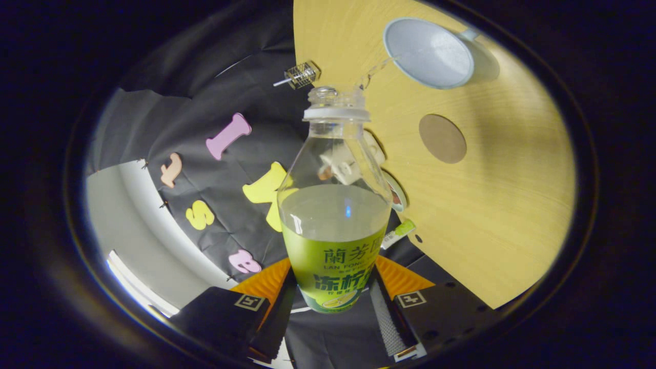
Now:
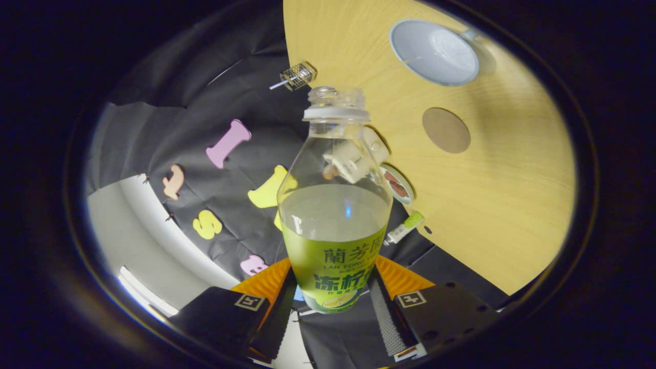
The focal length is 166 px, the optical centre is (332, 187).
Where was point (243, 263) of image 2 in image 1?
[231, 257]
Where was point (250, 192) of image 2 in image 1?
[245, 187]
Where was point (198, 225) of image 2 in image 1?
[190, 215]
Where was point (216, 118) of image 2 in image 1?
[219, 110]
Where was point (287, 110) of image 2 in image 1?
[289, 107]
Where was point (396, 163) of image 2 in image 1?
[391, 169]
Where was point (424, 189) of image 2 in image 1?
[417, 197]
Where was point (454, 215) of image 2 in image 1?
[445, 226]
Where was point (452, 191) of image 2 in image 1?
[445, 202]
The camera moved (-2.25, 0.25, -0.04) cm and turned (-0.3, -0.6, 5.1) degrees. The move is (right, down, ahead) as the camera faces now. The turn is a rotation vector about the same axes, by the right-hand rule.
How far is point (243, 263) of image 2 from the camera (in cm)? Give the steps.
Match in image 1: (231, 257)
Lens distortion: too large to triangulate
Depth ≈ 85.9 cm
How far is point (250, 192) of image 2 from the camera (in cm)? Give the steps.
Match in image 1: (245, 187)
Lens distortion: too large to triangulate
Depth ≈ 79.0 cm
